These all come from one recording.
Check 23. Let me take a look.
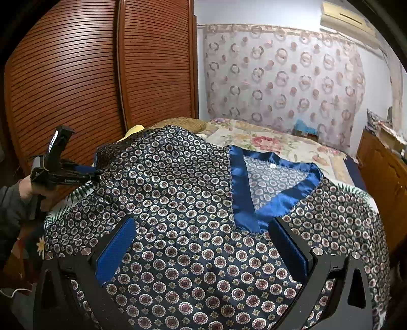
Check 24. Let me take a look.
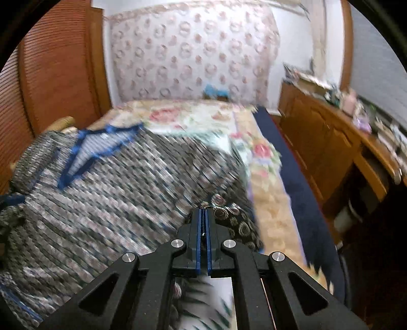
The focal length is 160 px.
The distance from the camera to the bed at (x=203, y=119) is one hundred three centimetres.
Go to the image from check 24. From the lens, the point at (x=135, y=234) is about eighteen centimetres away.
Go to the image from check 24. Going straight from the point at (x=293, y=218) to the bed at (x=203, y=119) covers eighty-four centimetres.
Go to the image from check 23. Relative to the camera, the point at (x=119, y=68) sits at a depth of sixty-three centimetres.
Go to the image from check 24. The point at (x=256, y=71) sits one hundred sixty-two centimetres from the camera.
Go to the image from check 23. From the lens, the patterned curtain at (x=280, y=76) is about one hundred fifty-three centimetres away.
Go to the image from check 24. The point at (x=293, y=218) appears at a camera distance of forty-four centimetres.
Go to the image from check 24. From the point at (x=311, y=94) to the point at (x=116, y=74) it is two hundred fifty centimetres.
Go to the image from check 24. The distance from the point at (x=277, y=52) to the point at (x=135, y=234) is two hundred thirty centimetres.
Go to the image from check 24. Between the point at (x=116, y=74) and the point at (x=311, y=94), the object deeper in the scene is the point at (x=116, y=74).
